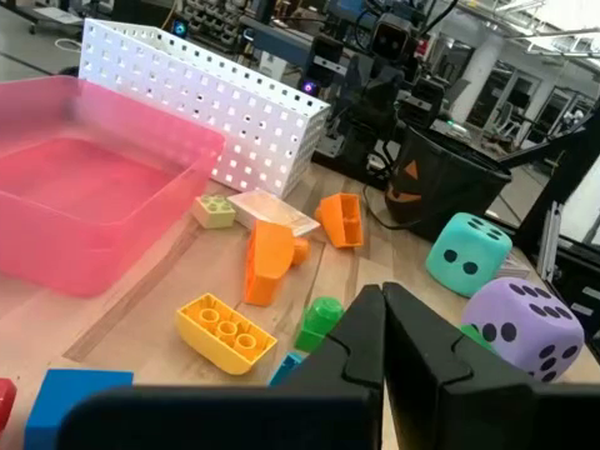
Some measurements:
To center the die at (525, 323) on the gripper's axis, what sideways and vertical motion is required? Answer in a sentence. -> Shift it 0.143 meters right and 0.138 meters down.
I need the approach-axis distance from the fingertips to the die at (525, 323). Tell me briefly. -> About 0.200 meters along the axis.
